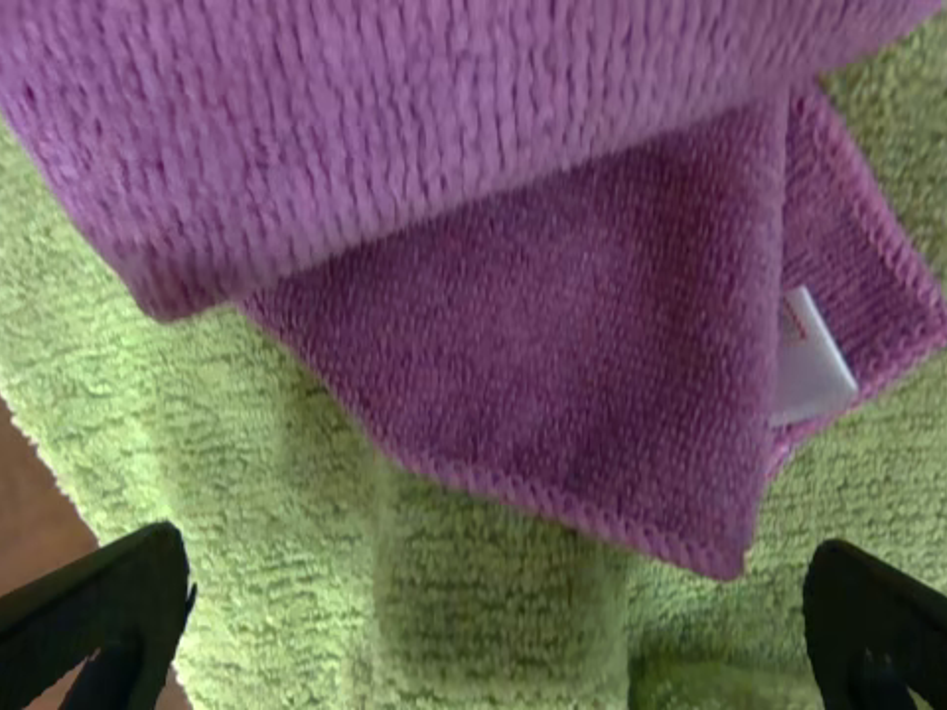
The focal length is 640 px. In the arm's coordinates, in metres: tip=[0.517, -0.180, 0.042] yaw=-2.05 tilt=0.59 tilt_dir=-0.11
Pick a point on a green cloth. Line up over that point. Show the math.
Green cloth: pixel (395, 598)
Going straight down, the gripper lands at: (494, 584)
Error right in the picture ≈ -0.015 m
Error up in the picture ≈ -0.003 m
Picture right, in the arm's axes = (cos(yaw), sin(yaw)) = (cos(-2.05), sin(-2.05)) = (-0.461, -0.887)
Picture up, in the arm's axes = (-sin(yaw), cos(yaw)) = (0.887, -0.461)
Move = error right · picture right + error up · picture up = -0.015 · (-0.461, -0.887) + (-0.003) · (0.887, -0.461) = (0.004, 0.015) m
New position = tip + move = (0.517, -0.180) + (0.004, 0.015) = (0.521, -0.165) m
Length of the move = √(0.004² + 0.015²) = 0.016 m
Lined up to begin with (within 0.02 m)? 0.016 < 0.02, so yes
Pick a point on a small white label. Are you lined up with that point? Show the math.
Small white label: pixel (817, 387)
Going straight down, the gripper lands at: (494, 584)
Error right in the picture ≈ 0.049 m
Error up in the picture ≈ 0.030 m
Picture right, in the arm's axes = (cos(yaw), sin(yaw)) = (cos(-2.05), sin(-2.05)) = (-0.461, -0.887)
Picture up, in the arm's axes = (-sin(yaw), cos(yaw)) = (0.887, -0.461)
Move = error right · picture right + error up · picture up = 0.049 · (-0.461, -0.887) + 0.030 · (0.887, -0.461) = (0.004, -0.057) m
New position = tip + move = (0.517, -0.180) + (0.004, -0.057) = (0.521, -0.237) m
Length of the move = √(0.004² + (-0.057)²) = 0.057 m
Lined up (within 0.02 m)? 0.057 ≥ 0.02, so no
